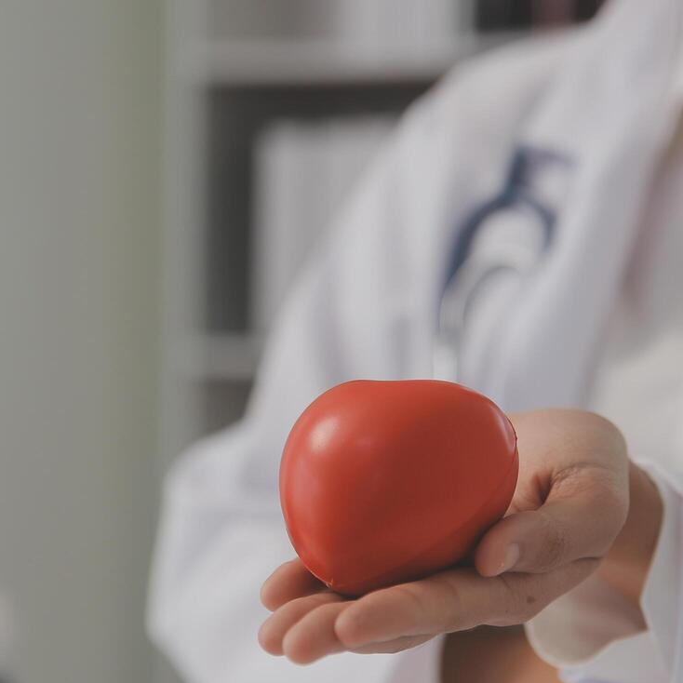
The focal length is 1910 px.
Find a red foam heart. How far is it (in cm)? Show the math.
Pixel: (395, 478)
Opposite edges: (288, 528), (510, 427)
Span in the image = √((510 - 288)² + (528 - 427)²) = 244 px
Real span ≈ 8.5 cm
Distance = focal length · real span / span in the image = 1910 · 8.5 / 244 = 66.5 cm
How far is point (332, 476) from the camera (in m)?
0.668
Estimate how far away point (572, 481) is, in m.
0.693
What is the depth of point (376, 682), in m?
0.941
